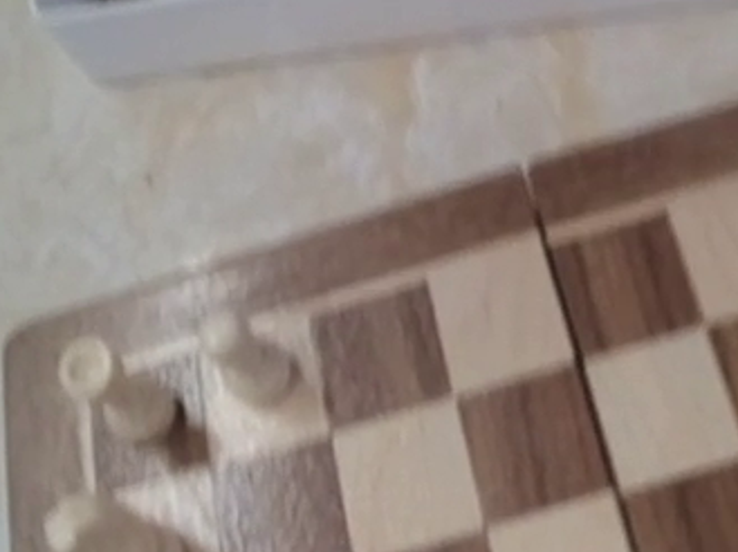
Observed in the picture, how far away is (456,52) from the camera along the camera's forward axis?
0.329 m

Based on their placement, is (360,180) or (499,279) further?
(360,180)

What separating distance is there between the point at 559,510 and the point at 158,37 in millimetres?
186

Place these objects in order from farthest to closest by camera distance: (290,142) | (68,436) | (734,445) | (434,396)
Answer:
1. (290,142)
2. (68,436)
3. (434,396)
4. (734,445)

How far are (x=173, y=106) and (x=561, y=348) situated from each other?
0.514 feet

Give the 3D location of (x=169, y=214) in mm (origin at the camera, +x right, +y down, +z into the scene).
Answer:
(-58, -18, 333)

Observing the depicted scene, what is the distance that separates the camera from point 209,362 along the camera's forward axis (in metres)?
0.279

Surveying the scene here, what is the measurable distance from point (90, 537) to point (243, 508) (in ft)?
0.137

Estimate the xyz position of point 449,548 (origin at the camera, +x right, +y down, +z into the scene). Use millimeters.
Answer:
(17, 58, 243)

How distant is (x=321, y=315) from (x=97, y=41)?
12.4 cm

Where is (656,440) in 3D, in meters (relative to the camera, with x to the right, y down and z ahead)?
(0.061, 0.036, 0.240)

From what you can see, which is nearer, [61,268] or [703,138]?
[703,138]

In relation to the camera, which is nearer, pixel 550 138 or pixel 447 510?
pixel 447 510

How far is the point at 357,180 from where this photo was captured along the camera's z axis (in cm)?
32.0

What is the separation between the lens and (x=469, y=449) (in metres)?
0.251

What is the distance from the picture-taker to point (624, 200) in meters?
0.266

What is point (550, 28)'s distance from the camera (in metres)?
0.324

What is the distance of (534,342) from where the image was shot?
10.12 inches

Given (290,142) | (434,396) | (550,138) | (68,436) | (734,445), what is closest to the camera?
(734,445)

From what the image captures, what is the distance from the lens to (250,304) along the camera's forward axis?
283mm

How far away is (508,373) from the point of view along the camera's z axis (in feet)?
0.839

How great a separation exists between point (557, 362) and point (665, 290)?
0.097 feet

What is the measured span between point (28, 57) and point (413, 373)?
0.643ft
